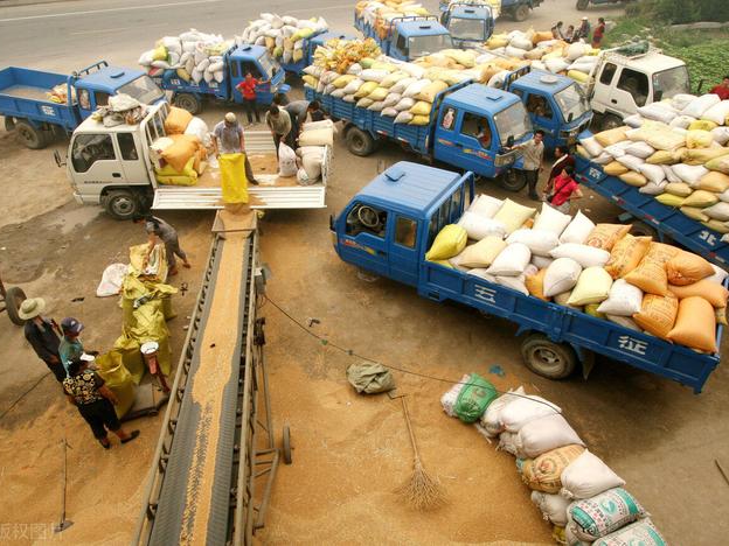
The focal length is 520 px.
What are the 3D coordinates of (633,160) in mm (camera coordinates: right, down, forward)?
(4412, -1847, 8469)

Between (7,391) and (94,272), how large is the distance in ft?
8.37

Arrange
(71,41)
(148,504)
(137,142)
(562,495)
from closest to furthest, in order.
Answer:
1. (148,504)
2. (562,495)
3. (137,142)
4. (71,41)

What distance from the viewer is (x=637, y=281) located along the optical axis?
5.83 m

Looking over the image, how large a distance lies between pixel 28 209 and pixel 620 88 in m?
13.1

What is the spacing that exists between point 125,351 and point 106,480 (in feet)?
5.17

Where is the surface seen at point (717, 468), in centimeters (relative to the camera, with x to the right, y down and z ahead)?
(392, 217, 574)

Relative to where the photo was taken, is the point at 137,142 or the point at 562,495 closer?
the point at 562,495

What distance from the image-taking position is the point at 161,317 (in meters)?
6.94

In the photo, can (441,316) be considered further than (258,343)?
Yes

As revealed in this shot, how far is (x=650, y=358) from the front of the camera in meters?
5.82

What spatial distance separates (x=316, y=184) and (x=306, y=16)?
1676 cm

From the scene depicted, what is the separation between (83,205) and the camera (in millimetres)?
10617

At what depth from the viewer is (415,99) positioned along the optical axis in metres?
10.6

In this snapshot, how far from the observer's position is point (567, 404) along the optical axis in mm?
6453

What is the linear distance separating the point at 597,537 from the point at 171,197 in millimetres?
8164

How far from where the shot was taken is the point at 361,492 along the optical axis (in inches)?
215

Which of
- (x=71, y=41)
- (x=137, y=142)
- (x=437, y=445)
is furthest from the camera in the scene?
(x=71, y=41)

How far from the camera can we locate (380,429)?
614 cm

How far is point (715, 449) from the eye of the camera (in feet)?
19.5

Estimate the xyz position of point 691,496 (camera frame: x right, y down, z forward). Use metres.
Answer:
(3.44, 2.36, 5.45)

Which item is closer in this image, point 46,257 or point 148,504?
point 148,504

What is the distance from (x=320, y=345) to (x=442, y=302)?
1.99m
